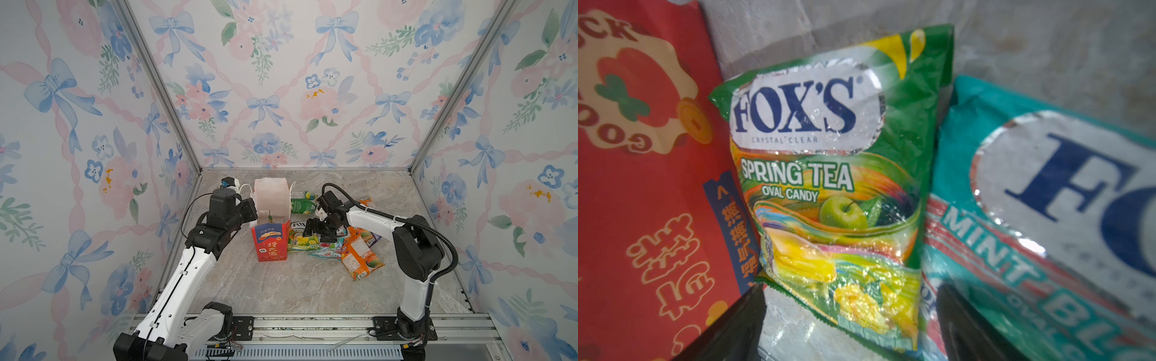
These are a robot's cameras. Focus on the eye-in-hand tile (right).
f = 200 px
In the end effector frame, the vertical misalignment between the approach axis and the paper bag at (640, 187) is 4.2 cm up.
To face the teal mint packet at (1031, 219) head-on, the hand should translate 5.3 cm right and 5.2 cm up.
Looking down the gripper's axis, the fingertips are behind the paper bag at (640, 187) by 2.3 cm.
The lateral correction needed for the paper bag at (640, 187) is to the left.
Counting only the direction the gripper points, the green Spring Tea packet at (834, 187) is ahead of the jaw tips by 2.0 cm.
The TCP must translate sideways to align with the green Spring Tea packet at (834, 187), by 0.7 cm left.
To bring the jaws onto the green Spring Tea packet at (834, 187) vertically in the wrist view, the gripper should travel 4.3 cm up.
